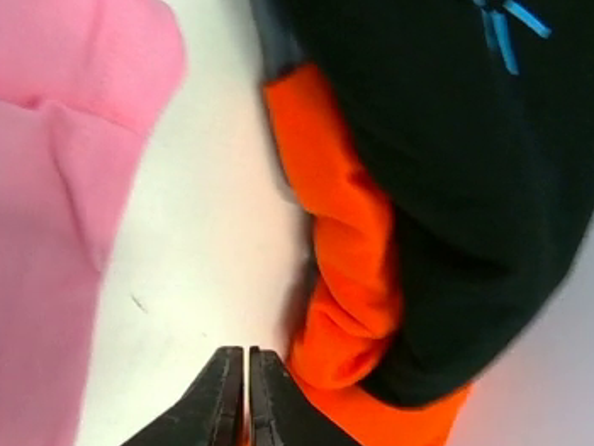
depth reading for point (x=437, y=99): 20.9 centimeters.
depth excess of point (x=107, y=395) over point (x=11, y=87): 6.7 centimeters.
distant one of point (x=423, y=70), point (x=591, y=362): Point (x=591, y=362).
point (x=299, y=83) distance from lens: 23.5 centimeters.
